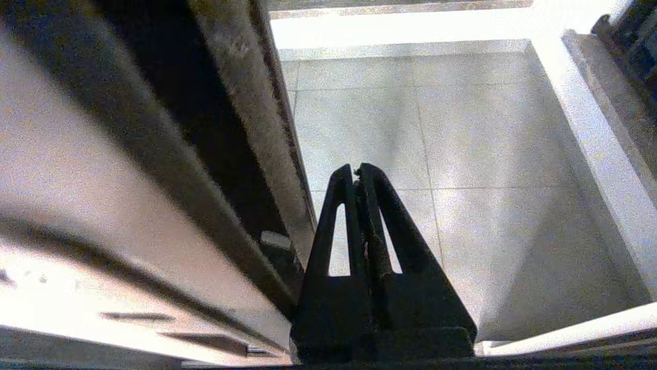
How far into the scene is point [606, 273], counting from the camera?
Approximately 1.175 meters.

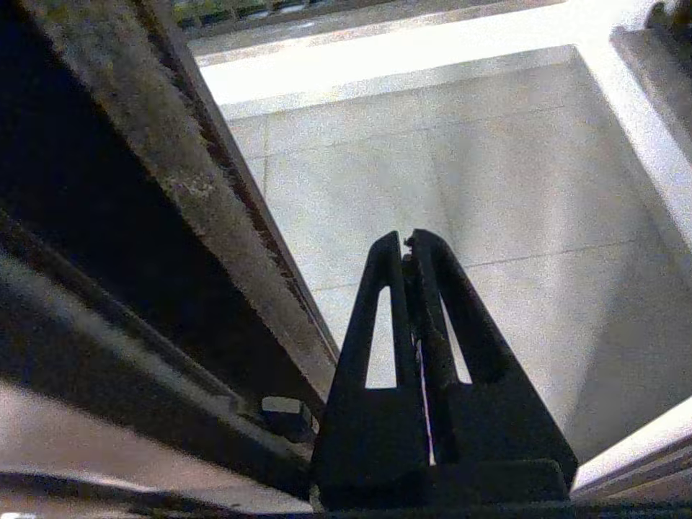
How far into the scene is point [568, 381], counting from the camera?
Approximately 1.184 meters.

